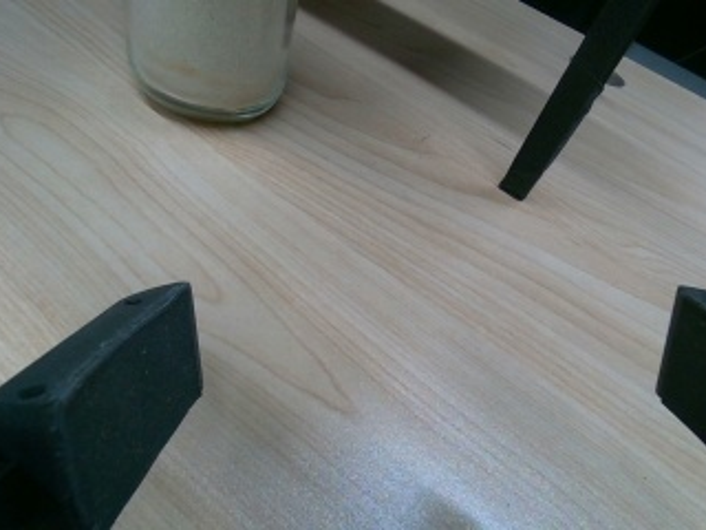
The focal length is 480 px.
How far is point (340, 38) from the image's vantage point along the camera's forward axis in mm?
204

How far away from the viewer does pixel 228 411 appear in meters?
0.086

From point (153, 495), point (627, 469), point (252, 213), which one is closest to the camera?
point (153, 495)

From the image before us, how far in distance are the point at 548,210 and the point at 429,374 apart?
8.4 cm

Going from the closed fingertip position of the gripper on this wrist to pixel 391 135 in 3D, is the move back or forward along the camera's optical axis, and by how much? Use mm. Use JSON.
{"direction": "forward", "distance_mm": 50}

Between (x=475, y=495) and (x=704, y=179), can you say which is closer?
(x=475, y=495)

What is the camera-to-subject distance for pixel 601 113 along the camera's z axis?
0.225 metres

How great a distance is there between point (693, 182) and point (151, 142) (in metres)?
0.214

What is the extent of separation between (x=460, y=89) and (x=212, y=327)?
0.154 m

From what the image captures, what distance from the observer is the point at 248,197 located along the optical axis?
0.124 meters

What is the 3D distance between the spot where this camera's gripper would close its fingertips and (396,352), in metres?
0.017

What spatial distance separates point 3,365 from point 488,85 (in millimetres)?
201

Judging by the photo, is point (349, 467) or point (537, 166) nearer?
point (349, 467)

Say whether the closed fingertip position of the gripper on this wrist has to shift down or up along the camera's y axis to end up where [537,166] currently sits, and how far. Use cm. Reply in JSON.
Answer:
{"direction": "up", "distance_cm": 3.7}

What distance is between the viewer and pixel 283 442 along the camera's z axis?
8.5cm

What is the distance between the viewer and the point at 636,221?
16.5cm

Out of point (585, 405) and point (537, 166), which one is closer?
point (585, 405)

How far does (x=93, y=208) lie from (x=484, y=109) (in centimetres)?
14.8

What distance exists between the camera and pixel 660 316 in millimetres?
132

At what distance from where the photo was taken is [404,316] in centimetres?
11.0

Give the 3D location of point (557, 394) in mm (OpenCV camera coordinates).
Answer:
(46, 29, 105)

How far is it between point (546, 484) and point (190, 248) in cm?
8.8

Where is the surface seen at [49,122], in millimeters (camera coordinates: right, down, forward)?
(-76, -36, 125)

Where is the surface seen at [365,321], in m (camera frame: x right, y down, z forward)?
(0.003, 0.012, 0.106)

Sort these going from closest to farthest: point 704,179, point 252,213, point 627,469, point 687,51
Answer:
point 627,469 < point 252,213 < point 704,179 < point 687,51

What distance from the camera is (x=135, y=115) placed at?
13.6 cm

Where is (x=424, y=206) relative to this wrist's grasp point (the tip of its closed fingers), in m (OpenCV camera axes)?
(0.005, -0.024, 0.028)
